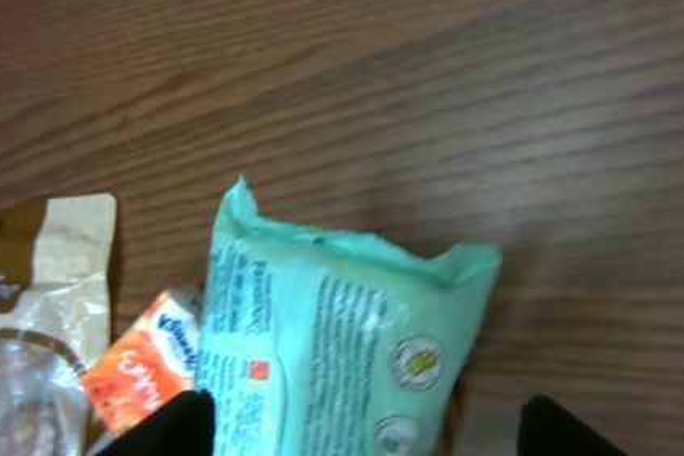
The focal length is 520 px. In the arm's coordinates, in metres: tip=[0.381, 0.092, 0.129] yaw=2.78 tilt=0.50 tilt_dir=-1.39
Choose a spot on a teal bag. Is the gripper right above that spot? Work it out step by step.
Teal bag: at (344, 318)
Spot straight below the gripper: (399, 381)
Offset right in the picture ≈ -0.013 m
Offset up in the picture ≈ 0.014 m
Picture right, in the arm's axes = (cos(yaw), sin(yaw)) = (cos(2.78), sin(2.78)) = (-0.935, 0.354)
Picture up, in the arm's axes = (-sin(yaw), cos(yaw)) = (-0.354, -0.935)
Move = offset right * picture right + offset up * picture up = -0.013 * (-0.935, 0.354) + 0.014 * (-0.354, -0.935) = (0.007, -0.018) m
Goal = tip + move = (0.381, 0.092) + (0.007, -0.018) = (0.388, 0.074) m
Length of the move = sqrt(0.007^2 + (-0.018)^2) = 0.019 m
Lined up (within 0.02 m)? 0.019 < 0.02, so yes
